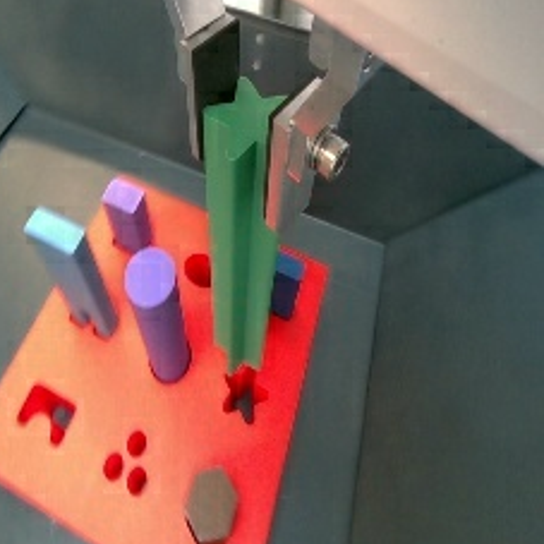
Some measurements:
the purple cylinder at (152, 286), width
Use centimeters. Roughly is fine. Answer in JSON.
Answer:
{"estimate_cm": 3}
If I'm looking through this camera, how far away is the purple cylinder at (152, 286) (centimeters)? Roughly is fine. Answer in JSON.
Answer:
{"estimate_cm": 23}
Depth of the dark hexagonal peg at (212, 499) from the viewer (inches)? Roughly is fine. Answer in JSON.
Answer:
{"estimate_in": 9}
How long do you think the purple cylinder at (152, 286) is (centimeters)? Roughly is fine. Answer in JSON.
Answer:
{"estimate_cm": 10}
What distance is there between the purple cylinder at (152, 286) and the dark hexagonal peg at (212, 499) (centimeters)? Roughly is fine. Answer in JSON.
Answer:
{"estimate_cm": 10}
